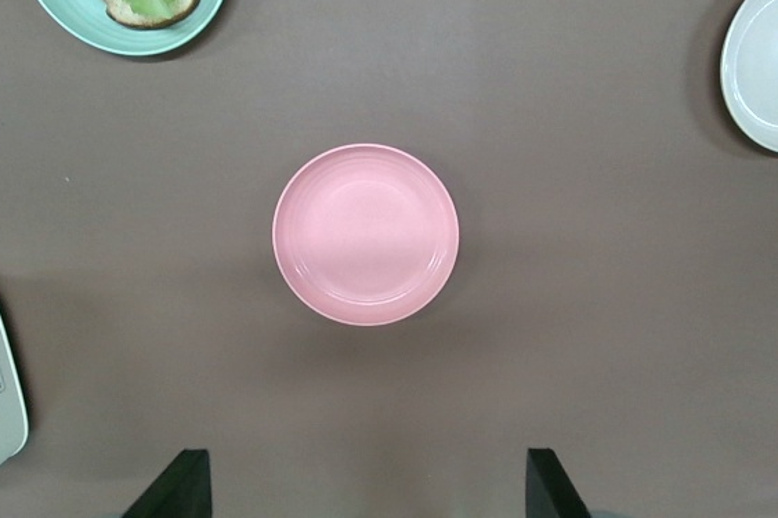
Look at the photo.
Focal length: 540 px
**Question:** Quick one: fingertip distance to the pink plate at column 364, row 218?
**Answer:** 43.7 cm

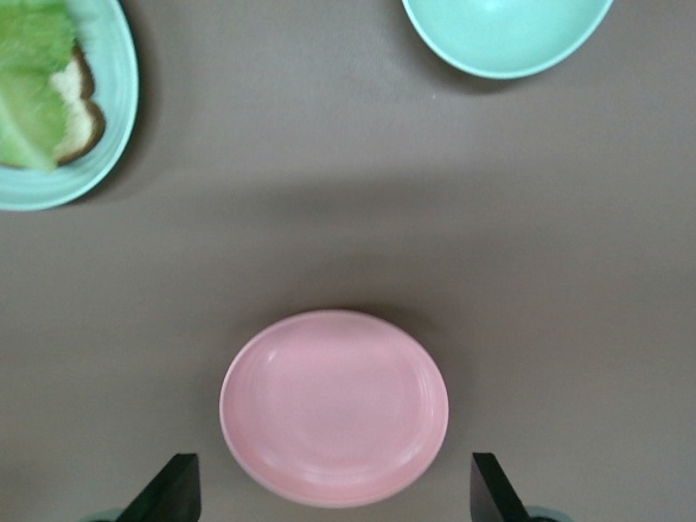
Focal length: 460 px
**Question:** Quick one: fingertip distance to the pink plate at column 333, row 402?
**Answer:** 25.7 cm

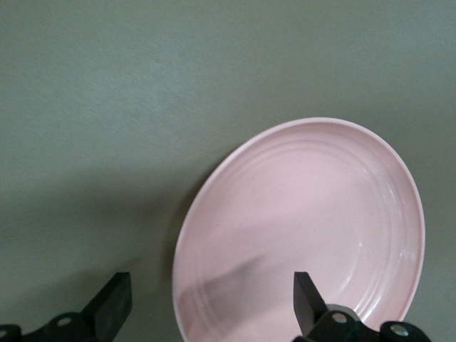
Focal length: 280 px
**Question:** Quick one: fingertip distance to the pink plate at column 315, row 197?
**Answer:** 9.5 cm

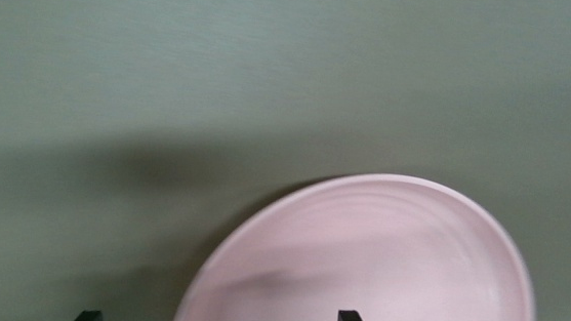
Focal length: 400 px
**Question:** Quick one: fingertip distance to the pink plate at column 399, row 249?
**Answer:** 10.9 cm

